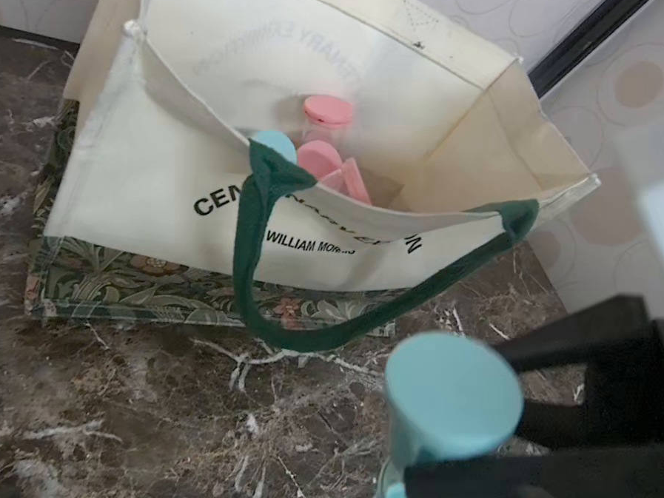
What distance separates the teal hourglass located at 452,394 from the camera (inches)?
6.8
Relative to the camera, is the surface at 512,379 farther off than the surface at 275,267?
nope
Find the distance between the surface at 538,271 and the camera. [inches]
29.9
The surface at 247,495 or the surface at 483,83, farther from camera?
surface at 483,83
i need the depth for the surface at 39,271
[inches]
12.6
What's the straight distance from the teal hourglass located at 452,394 over to the surface at 39,271 (inches)?
11.2
What's the camera's distance to the surface at 398,278 (inches)?
16.5
